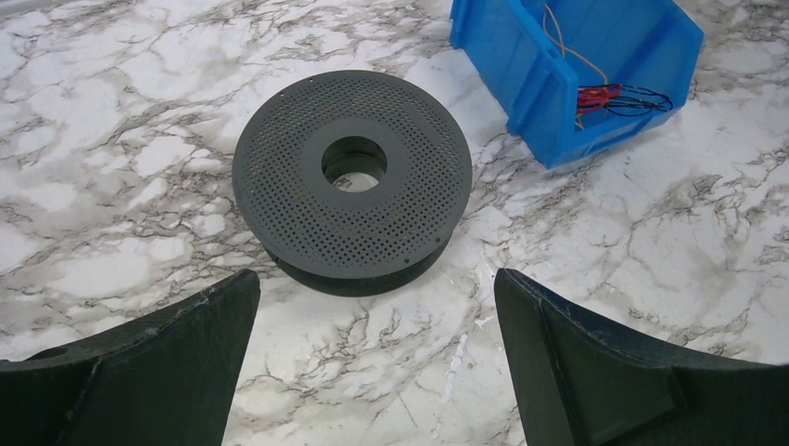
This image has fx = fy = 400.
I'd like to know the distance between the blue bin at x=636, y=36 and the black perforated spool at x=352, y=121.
~30.7cm
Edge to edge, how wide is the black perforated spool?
~19.5cm
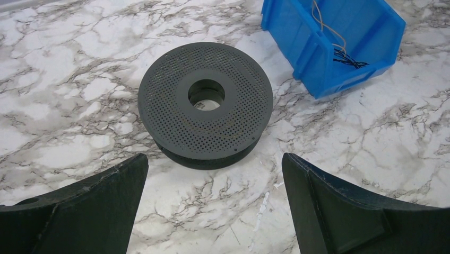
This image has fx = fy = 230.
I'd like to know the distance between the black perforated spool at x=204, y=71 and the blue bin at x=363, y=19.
~30.9cm
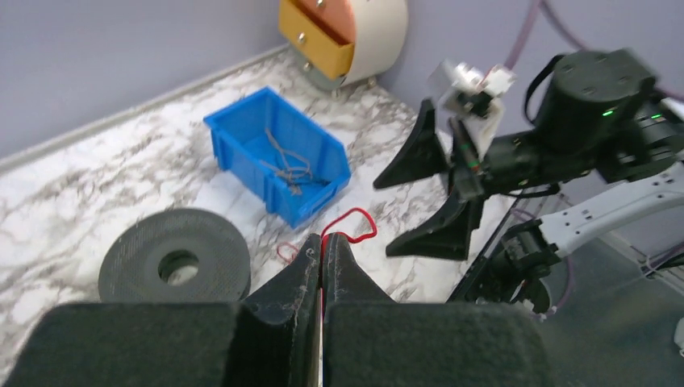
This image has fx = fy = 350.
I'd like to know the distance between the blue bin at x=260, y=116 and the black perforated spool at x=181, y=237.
~29.9cm
